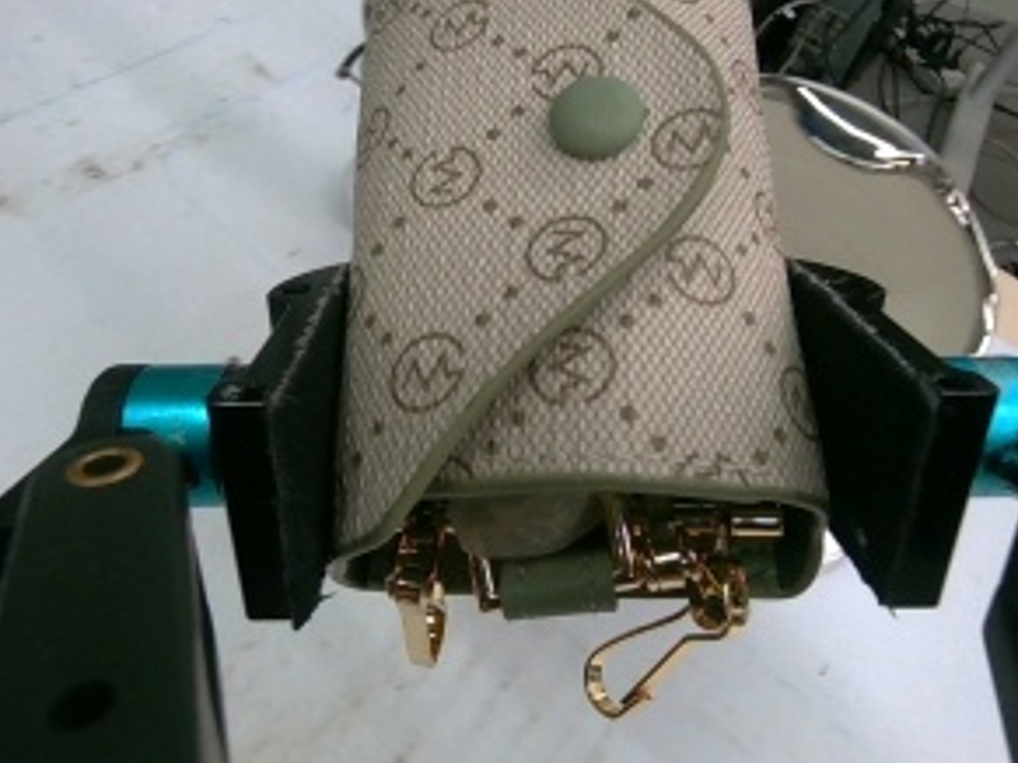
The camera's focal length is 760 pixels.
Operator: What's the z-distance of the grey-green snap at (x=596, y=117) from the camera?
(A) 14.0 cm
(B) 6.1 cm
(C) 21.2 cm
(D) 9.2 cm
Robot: D
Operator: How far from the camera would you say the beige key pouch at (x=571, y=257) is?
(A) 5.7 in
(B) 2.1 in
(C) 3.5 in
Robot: C
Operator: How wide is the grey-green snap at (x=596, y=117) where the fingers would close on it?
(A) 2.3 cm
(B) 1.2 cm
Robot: B
